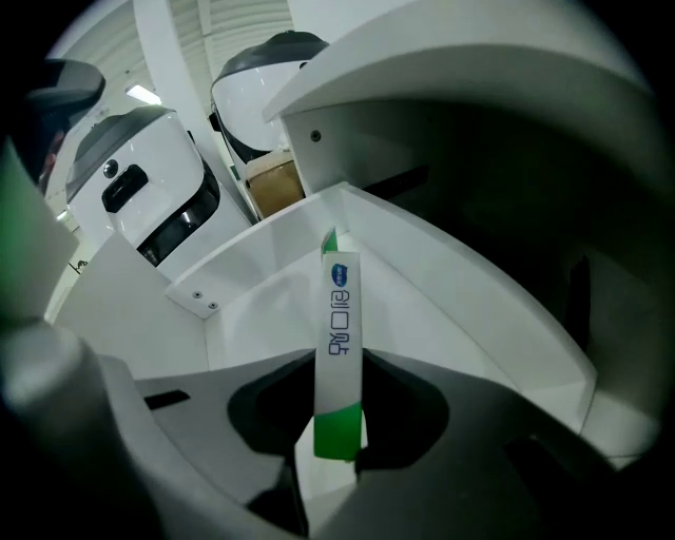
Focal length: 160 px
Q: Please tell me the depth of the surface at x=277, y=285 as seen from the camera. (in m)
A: About 0.232 metres from the camera.
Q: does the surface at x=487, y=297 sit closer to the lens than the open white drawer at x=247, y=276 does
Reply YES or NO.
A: YES
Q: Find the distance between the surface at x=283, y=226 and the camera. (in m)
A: 0.208 metres, roughly.
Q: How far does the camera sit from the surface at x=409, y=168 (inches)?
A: Roughly 10.6 inches.
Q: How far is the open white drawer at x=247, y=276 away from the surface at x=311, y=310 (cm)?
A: Somewhere around 11.5 centimetres.
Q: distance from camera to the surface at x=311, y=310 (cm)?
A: 19.9 centimetres or so.
